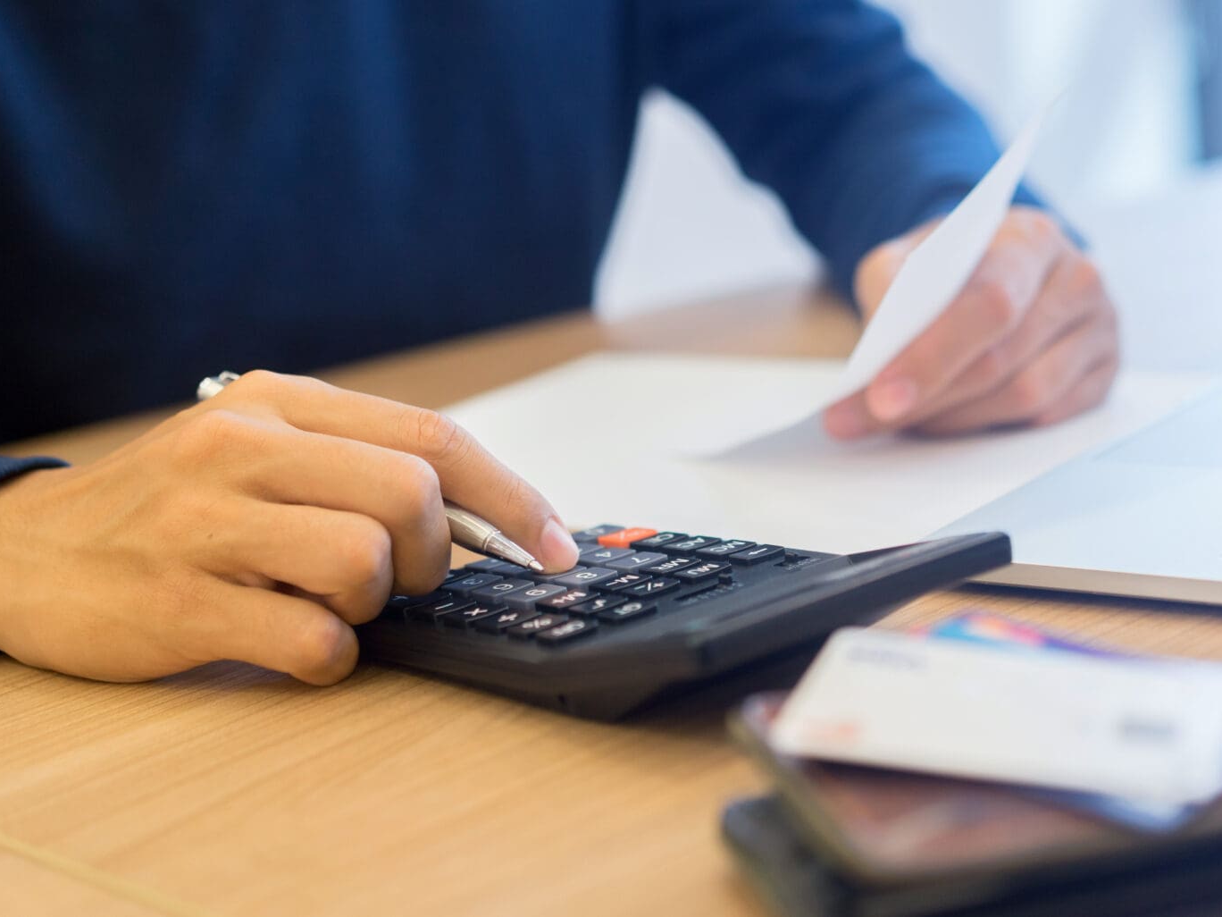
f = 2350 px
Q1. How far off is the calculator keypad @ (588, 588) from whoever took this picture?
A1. approximately 59.6 cm

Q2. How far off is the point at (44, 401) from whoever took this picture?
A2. approximately 97.8 cm

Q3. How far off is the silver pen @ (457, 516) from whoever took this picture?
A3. approximately 61.3 cm

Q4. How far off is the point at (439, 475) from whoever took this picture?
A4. approximately 61.4 cm

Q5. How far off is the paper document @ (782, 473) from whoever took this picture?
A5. approximately 74.8 cm

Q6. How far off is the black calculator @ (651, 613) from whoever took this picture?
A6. approximately 57.4 cm

